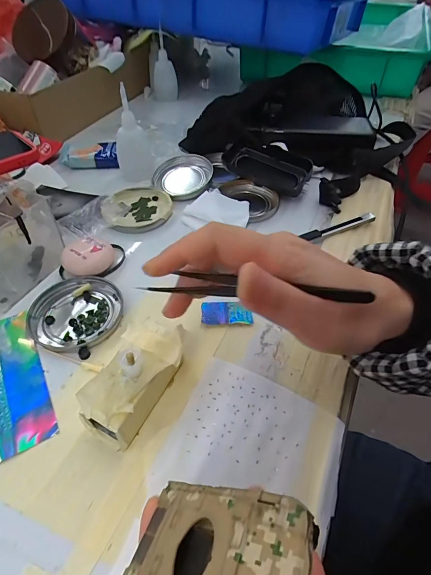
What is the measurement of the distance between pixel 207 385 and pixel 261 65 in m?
0.642

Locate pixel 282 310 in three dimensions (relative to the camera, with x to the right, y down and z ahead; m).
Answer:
(0.033, 0.011, 0.165)

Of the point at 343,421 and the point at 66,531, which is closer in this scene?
the point at 66,531

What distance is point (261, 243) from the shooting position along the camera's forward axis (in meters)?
0.177

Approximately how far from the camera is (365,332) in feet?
0.599

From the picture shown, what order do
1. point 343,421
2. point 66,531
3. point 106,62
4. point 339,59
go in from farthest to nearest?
point 339,59, point 106,62, point 343,421, point 66,531

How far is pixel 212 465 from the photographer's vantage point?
0.218 m

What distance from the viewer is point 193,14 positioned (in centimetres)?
55.4

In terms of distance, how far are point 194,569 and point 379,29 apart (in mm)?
1196

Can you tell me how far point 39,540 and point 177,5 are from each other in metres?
0.701

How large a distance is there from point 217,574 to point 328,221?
358mm

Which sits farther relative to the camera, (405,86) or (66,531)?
(405,86)

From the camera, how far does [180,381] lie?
258mm

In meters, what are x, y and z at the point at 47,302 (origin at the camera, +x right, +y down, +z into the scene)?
(-0.153, 0.014, 0.308)

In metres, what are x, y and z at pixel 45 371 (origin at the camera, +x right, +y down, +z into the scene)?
(-0.133, 0.066, 0.264)

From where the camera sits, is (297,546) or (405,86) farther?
(405,86)

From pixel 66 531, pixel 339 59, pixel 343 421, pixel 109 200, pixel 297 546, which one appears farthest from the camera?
pixel 339 59

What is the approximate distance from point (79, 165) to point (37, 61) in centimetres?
16.6

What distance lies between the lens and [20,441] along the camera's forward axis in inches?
8.95

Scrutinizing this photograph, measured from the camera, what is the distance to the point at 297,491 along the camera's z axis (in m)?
0.208

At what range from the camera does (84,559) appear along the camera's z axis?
0.186 metres

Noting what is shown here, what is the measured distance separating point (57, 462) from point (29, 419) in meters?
0.040

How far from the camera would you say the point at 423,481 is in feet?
1.232
